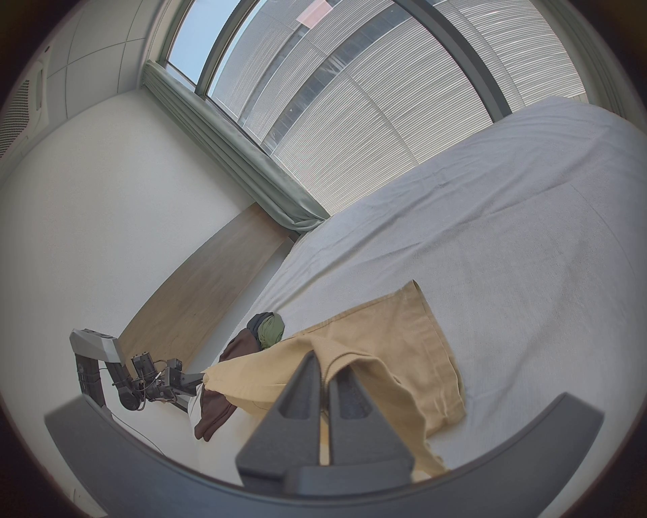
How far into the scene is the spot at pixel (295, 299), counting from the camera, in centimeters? 63.4 cm
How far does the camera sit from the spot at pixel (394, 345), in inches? 9.0 in
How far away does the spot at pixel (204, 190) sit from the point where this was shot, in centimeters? 110.3 cm
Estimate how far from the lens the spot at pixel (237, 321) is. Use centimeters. 97.6 cm
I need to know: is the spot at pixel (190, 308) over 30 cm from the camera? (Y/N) Y
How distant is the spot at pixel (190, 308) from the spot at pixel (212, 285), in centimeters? 19.0 cm
